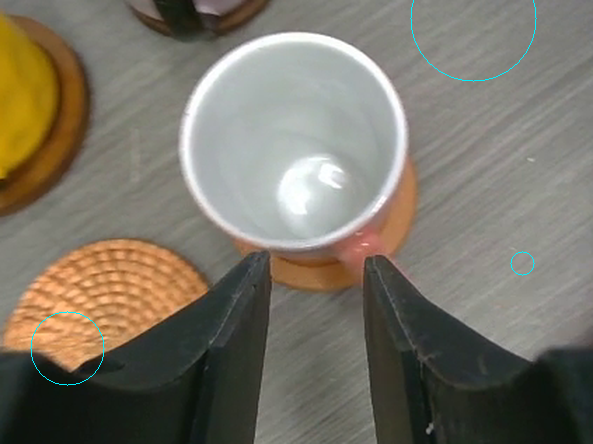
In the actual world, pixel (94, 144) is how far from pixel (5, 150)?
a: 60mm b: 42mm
b
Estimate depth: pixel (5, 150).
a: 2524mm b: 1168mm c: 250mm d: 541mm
c
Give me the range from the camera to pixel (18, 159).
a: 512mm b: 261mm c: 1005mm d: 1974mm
b
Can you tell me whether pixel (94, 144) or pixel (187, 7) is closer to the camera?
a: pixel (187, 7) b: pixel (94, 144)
a
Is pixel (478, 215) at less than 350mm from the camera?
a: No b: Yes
b
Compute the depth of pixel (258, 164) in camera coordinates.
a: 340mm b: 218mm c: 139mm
b
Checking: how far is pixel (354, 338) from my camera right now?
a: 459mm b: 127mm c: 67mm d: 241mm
d
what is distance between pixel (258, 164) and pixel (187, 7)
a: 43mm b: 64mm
b
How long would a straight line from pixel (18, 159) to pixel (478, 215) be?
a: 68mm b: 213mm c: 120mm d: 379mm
b
